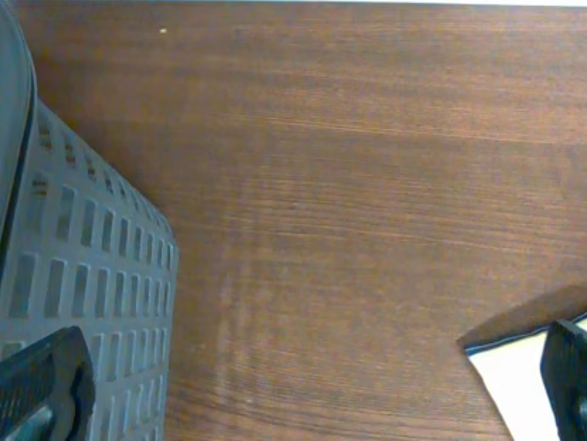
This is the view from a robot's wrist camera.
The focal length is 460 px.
1. How far must the arm move sideways so the gripper is aligned with the grey perforated plastic basket at pixel column 77, row 233?
Left: 5.0 in.
2. 4 in forward along the gripper axis — would that still leave it short of the grey perforated plastic basket at pixel column 77, row 233?
Yep.
